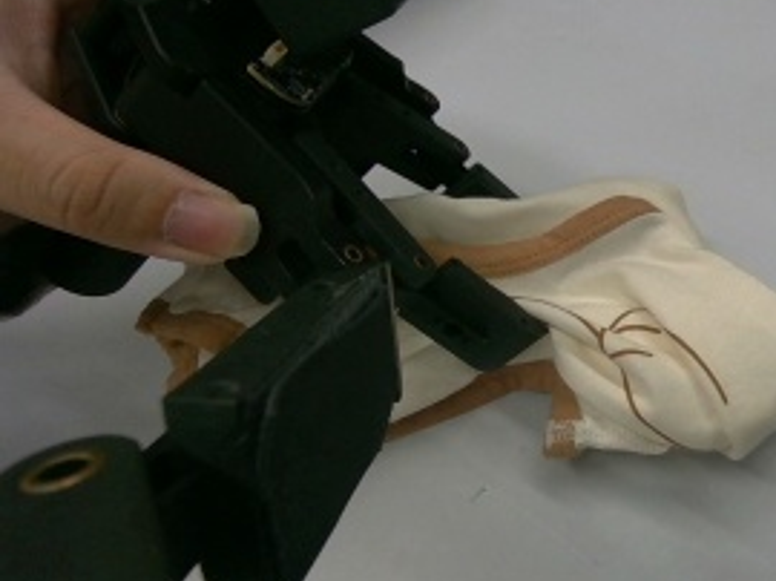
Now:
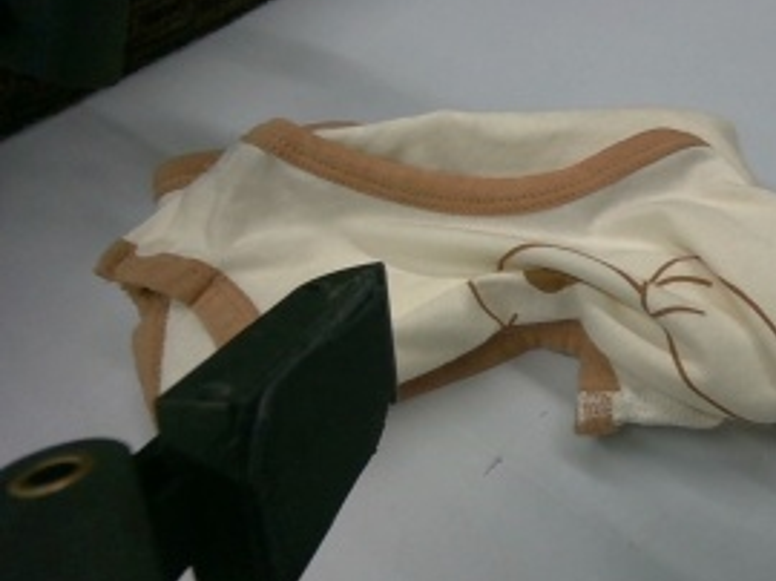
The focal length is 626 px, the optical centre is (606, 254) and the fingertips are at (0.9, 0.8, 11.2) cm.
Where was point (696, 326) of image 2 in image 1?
[645, 366]
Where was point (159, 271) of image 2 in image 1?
[190, 326]
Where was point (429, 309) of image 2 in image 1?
[422, 356]
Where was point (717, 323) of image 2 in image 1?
[662, 364]
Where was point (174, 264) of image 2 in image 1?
[203, 319]
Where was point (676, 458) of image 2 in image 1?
[632, 484]
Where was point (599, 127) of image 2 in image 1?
[564, 200]
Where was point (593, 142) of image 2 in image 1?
[559, 213]
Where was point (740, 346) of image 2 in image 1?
[680, 384]
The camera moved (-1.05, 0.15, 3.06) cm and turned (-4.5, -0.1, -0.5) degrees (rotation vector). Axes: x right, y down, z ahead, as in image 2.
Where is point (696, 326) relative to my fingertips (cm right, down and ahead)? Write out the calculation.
Same point in image 1: (645, 366)
Lens distortion: small
With the camera's turn undone = (645, 366) rotated by (4.5, 0.1, 0.5) degrees = (645, 316)
Disparity in x = 645 - 696 = -51 px
Pixels from centre = 645 - 606 = 39 px
Depth = (focal length * move right - pixels from centre * move ahead) / disparity = (626 * (-1.05) - 39 * 3.06) / (-51) = (-657.3 - 119.34) / (-51) = -776.64 / (-51) = 15.2 cm
Right of the camera = (x - centre x) * depth / focal length = (696 - 606) * 15.2 / 626 = 2.2 cm
Down from the camera = (y - centre y) * depth / focal length = (326 - 254) * 15.2 / 626 = 1.7 cm
From the fingertips = (right, down, depth) - fingertips = (2.2, 1.7, 15.2) - (0.9, 0.8, 11.2) = (1.3, 0.9, 4.0) cm
Would closing now pinch that exact spot? no
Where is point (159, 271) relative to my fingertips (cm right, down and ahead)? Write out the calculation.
Same point in image 1: (190, 326)
Lens distortion: small
With the camera's turn undone = (190, 326) rotated by (4.5, 0.1, 0.5) degrees = (194, 273)
Disparity in x = 194 - 159 = 35 px
Pixels from centre = 194 - 606 = -412 px
Depth = (focal length * move right - pixels from centre * move ahead) / disparity = (626 * (-1.05) - (-412) * 3.06) / 35 = (-657.3 - (-1260.72)) / 35 = 603.42 / 35 = 17.2 cm
Right of the camera = (x - centre x) * depth / focal length = (159 - 606) * 17.2 / 626 = -12.3 cm
Down from the camera = (y - centre y) * depth / focal length = (271 - 254) * 17.2 / 626 = 0.5 cm
From the fingertips = (right, down, depth) - fingertips = (-12.3, 0.5, 17.2) - (0.9, 0.8, 11.2) = (-13.2, -0.3, 6.0) cm
Would closing now pinch that exact spot? no
